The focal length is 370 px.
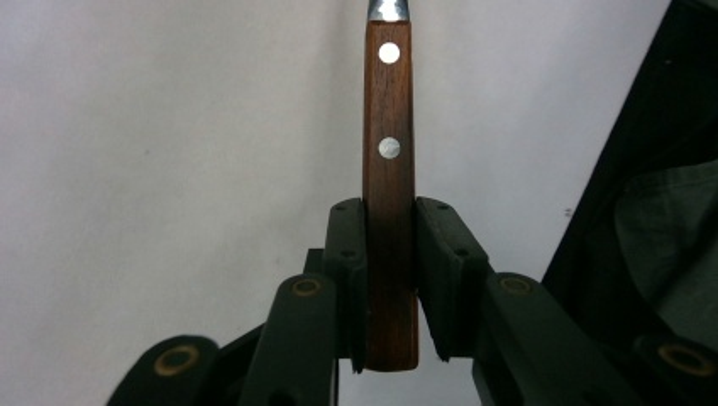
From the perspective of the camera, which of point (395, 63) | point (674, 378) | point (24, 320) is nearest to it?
point (674, 378)

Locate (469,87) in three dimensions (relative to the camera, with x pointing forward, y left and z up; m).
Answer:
(0.134, -0.040, 0.042)

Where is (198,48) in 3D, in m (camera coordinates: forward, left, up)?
(0.124, 0.054, 0.053)

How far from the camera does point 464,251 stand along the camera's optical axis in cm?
7.2

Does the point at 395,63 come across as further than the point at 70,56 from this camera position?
No

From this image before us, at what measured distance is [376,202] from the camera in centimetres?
8.8

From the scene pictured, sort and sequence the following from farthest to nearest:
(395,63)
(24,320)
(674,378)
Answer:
(24,320), (395,63), (674,378)

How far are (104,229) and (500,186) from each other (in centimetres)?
13.6

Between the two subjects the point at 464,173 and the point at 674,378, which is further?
the point at 464,173

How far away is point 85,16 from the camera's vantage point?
4.77 inches

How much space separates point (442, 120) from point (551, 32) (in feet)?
0.181

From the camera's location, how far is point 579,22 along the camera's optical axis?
0.139 metres

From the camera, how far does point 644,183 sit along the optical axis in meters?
0.204

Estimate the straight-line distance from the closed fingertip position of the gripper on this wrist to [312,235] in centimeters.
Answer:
2.9

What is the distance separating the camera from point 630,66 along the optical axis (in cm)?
14.1

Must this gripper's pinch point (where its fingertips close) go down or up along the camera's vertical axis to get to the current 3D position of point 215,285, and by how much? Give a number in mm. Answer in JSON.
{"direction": "down", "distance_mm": 20}

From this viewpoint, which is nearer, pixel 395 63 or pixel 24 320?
pixel 395 63

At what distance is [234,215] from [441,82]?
0.087m

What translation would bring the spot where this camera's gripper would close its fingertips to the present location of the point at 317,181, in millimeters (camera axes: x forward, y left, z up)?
(14, 24, 15)

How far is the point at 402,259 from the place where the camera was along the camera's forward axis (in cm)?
8.8

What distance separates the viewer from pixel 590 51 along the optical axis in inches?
5.47

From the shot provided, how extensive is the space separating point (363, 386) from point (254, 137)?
0.093 meters

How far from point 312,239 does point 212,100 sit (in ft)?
0.191

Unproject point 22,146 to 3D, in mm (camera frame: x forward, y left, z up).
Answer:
(118, 108, 18)

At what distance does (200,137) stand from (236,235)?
3.5 centimetres

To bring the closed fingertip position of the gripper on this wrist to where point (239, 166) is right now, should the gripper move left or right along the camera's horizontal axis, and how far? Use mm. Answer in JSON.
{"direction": "left", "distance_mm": 50}

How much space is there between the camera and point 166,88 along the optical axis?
123 mm
